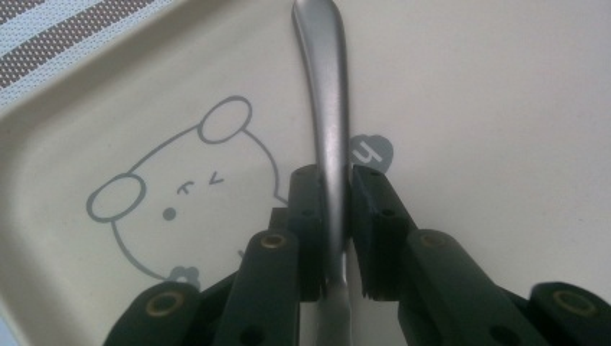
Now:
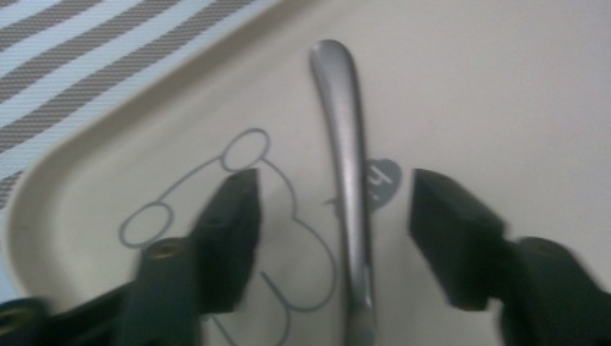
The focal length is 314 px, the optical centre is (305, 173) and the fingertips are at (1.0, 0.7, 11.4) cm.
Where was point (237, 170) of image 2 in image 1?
[216, 142]
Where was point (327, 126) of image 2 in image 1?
[314, 96]
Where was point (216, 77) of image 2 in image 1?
[194, 35]
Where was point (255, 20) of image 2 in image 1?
out of view
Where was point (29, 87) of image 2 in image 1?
out of view
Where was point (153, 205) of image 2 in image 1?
[124, 177]
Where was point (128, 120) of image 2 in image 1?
[95, 81]
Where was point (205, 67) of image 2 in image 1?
[181, 23]
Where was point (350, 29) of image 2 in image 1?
out of view
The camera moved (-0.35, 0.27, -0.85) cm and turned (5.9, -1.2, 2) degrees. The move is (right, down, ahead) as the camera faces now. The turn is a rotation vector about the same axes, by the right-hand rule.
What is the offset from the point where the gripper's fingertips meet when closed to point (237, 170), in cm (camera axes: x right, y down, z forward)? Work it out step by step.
Same point in image 1: (216, 142)
Lens distortion: small
Corrected for the turn = (216, 142) rotated by (-5.9, 1.2, -2) degrees = (223, 177)
Disparity in x = 223 - 237 = -14 px
Pixels from centre = 223 - 305 = -82 px
Depth = (focal length × move right - pixels from centre × move ahead) / disparity = (314 × (-0.35) - (-82) × (-0.85)) / (-14) = (-109.9 - 69.7) / (-14) = -179.6 / (-14) = 12.8 cm
Right of the camera = (x - centre x) × depth / focal length = (237 - 305) × 12.8 / 314 = -2.8 cm
Down from the camera = (y - centre y) × depth / focal length = (170 - 173) × 12.8 / 314 = -0.1 cm
Offset = (right, down, depth) - fingertips = (-2.8, -0.1, 12.8) - (1.0, 0.7, 11.4) = (-3.8, -0.8, 1.4) cm
Between the fingers? no
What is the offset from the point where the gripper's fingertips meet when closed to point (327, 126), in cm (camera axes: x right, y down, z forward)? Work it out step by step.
Same point in image 1: (314, 96)
Lens distortion: small
Corrected for the turn = (314, 96) rotated by (-5.9, 1.2, -2) degrees = (318, 129)
Disparity in x = 318 - 327 = -9 px, too small to triangulate
Depth ≈ 13.0 cm
Right of the camera = (x - centre x) × depth / focal length = (327 - 305) × 13.0 / 314 = 0.9 cm
Down from the camera = (y - centre y) × depth / focal length = (126 - 173) × 13.0 / 314 = -1.9 cm
Offset = (right, down, depth) - fingertips = (0.9, -1.9, 13.0) - (1.0, 0.7, 11.4) = (-0.1, -2.6, 1.6) cm
Between the fingers? no
